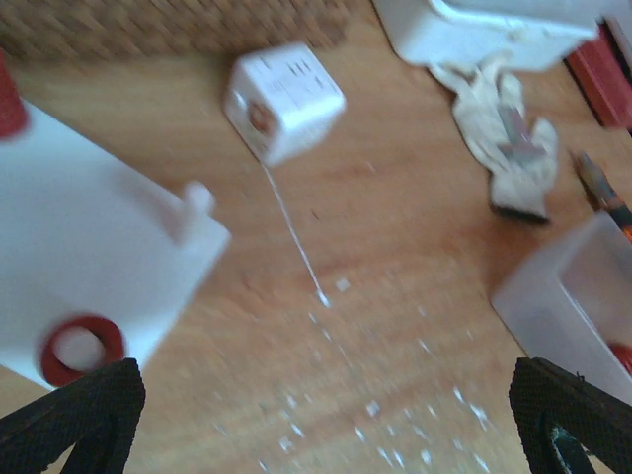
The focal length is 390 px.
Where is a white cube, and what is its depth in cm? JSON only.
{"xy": [284, 102], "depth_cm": 24.3}
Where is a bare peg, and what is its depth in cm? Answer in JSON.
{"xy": [195, 202], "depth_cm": 18.0}
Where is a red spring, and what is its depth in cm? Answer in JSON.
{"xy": [84, 348], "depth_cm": 14.4}
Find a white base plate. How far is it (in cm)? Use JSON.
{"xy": [90, 257], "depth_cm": 20.7}
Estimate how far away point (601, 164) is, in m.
0.486
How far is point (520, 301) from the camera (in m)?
0.297
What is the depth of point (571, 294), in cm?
36.7
